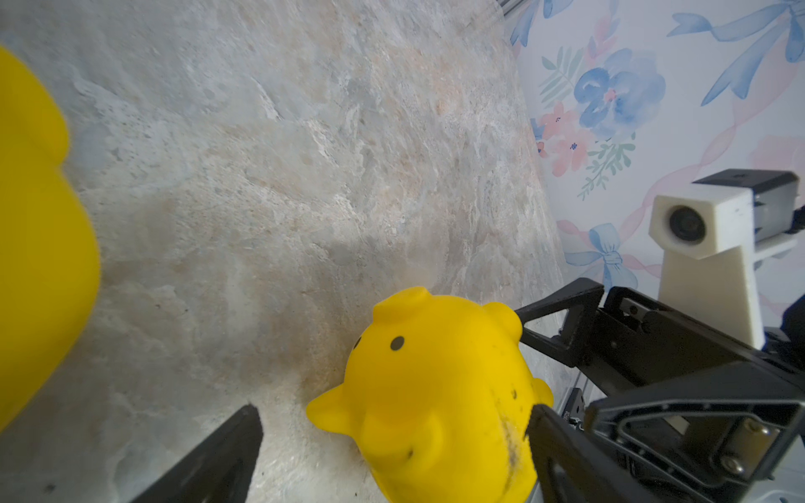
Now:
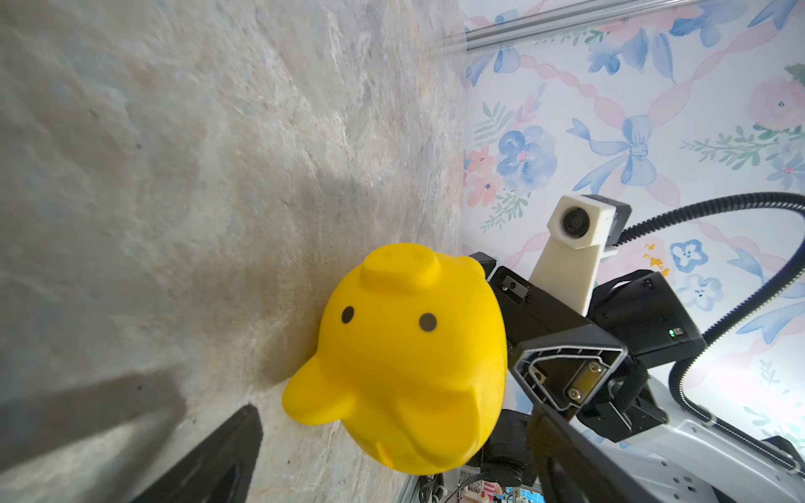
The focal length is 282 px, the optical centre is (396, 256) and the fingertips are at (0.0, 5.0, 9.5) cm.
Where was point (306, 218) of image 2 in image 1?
[326, 295]
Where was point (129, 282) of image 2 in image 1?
[199, 394]
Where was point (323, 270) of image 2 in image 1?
[354, 328]
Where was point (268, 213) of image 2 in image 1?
[289, 307]
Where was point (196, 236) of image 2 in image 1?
[236, 348]
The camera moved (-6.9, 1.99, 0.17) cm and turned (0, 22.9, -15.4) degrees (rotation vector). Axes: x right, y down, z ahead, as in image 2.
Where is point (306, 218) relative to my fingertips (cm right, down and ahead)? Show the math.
Match in image 1: (326, 295)
Lens distortion: small
Without the rotation = (326, 295) rotated by (0, -22.9, 15.4) degrees = (176, 262)
Parallax in x = 176 - 306 = -130 px
Pixels from centre = 176 - 396 = -220 px
Depth = (focal length × move right - pixels from centre × move ahead) / parallax = (282 × (-6.9) - (-220) × 0.17) / (-130) = (-1945.8 - (-37.4)) / (-130) = -1908.4 / (-130) = 14.7 cm
Right of the camera ≈ -4.7 cm
Down from the camera ≈ -1.8 cm
Offset = (right, down, depth) - fingertips = (-4.7, -1.8, 14.7) - (0.0, 5.0, 9.5) = (-4.7, -6.8, 5.2) cm
Between the fingers? no
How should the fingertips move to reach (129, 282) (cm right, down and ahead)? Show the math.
Match in image 1: (199, 394)
Lens distortion: small
Without the rotation = (199, 394) rotated by (0, -22.9, 15.4) degrees = (-112, 363)
Parallax in x = -112 - 129 = -241 px
Pixels from centre = -112 - 396 = -508 px
Depth = (focal length × move right - pixels from centre × move ahead) / parallax = (282 × (-6.9) - (-508) × 0.17) / (-241) = (-1945.8 - (-86.36)) / (-241) = -1859.44 / (-241) = 7.7 cm
Right of the camera = (x - centre x) × depth / focal length = (129 - 396) × 7.7 / 282 = -7.3 cm
Down from the camera = (y - centre y) × depth / focal length = (282 - 256) × 7.7 / 282 = 0.7 cm
Offset = (right, down, depth) - fingertips = (-7.3, 0.7, 7.7) - (0.0, 5.0, 9.5) = (-7.3, -4.3, -1.8) cm
Between the fingers? no
